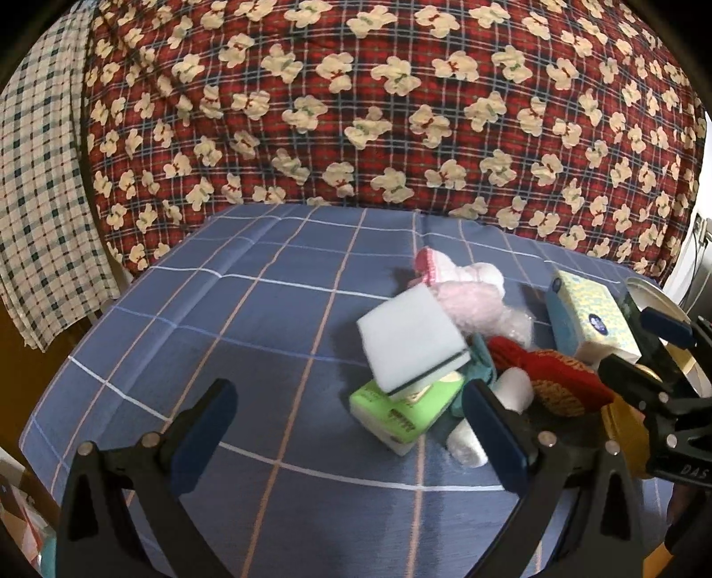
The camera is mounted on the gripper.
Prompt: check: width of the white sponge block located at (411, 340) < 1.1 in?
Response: No

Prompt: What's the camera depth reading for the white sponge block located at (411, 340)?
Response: Around 6.0 in.

